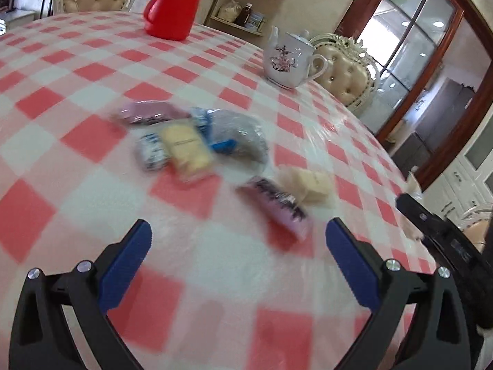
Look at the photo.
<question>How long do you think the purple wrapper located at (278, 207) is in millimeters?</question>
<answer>75 millimetres.</answer>
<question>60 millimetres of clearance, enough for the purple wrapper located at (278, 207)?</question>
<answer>Yep.</answer>
